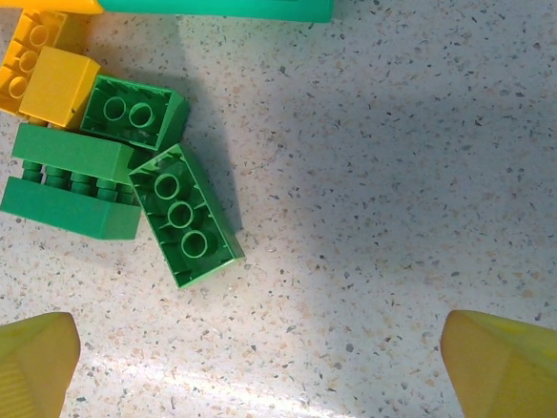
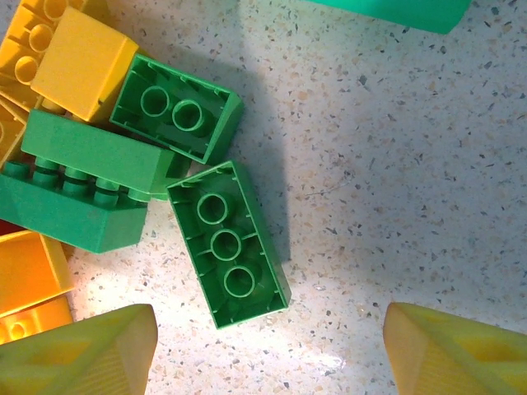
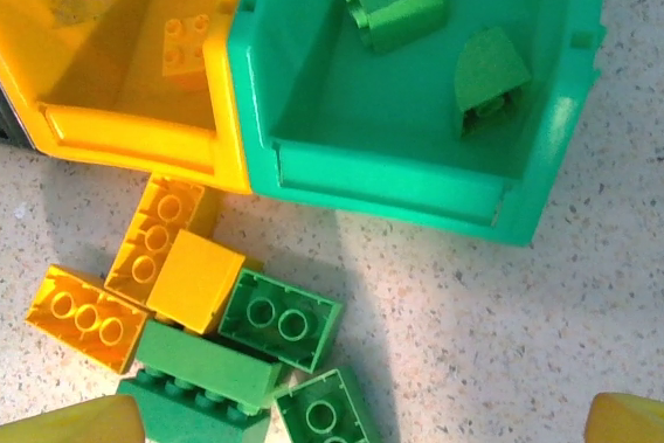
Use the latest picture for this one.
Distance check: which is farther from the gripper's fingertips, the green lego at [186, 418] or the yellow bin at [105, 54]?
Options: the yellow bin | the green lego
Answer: the yellow bin
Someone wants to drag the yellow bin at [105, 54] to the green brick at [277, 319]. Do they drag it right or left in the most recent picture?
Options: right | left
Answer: right
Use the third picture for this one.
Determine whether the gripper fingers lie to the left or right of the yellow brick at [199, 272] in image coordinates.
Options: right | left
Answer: right
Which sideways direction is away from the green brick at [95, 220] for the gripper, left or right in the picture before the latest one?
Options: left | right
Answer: right
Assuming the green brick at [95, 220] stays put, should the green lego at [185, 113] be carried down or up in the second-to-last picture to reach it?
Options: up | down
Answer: down
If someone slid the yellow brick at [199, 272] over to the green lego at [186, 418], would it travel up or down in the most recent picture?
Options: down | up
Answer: down
